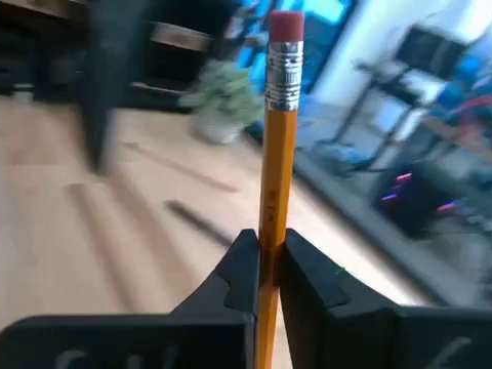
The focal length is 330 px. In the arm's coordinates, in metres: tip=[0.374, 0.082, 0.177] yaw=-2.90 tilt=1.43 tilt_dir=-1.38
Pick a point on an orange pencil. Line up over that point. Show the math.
Orange pencil: at (275, 175)
Where the gripper would land: below the picture
Error right in the picture ~ -0.011 m
Error up in the picture ~ -0.010 m, ignoring height (the point only appears above the landing spot because of the viewpoint)
Picture right, in the arm's axes = (cos(yaw), sin(yaw)) = (cos(-2.90), sin(-2.90)) = (-0.971, -0.239)
Picture up, in the arm's axes = (-sin(yaw), cos(yaw)) = (0.239, -0.971)
Move = error right * picture right + error up * picture up = -0.011 * (-0.971, -0.239) + (-0.010) * (0.239, -0.971) = (0.008, 0.012) m
New position = tip + move = (0.374, 0.082) + (0.008, 0.012) = (0.382, 0.094) m
Length of the move = sqrt(0.008**2 + 0.012**2) = 0.014 m
Lined up before moving (within 0.02 m)? 0.014 < 0.02, so yes
